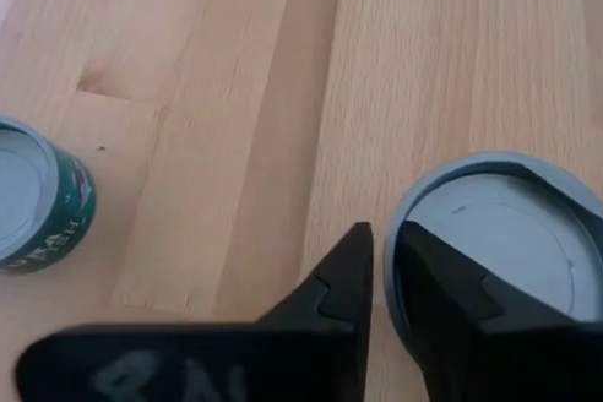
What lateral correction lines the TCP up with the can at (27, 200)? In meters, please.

left 0.141 m

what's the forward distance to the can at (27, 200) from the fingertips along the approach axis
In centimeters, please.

~5.1 cm

